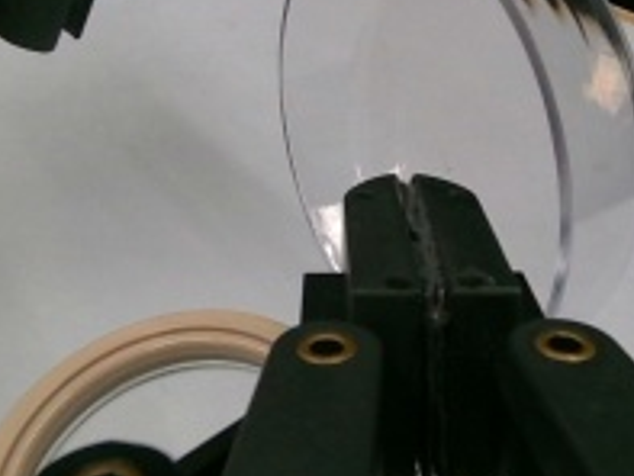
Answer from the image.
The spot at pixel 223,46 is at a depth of 16.8 in.
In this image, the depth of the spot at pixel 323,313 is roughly 3.5 in.
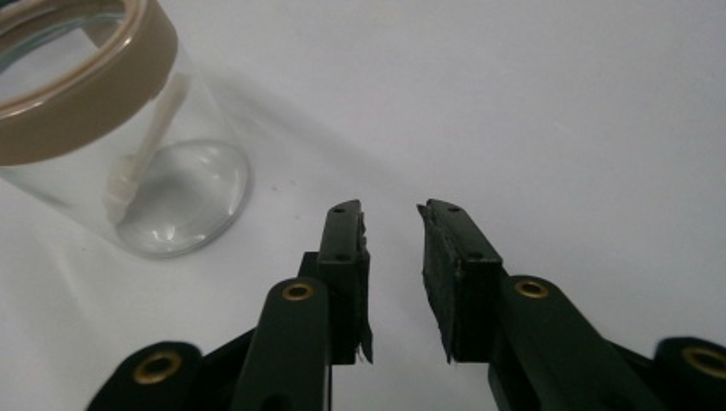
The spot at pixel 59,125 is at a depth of 4.6 in.
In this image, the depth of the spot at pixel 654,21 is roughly 8.9 in.
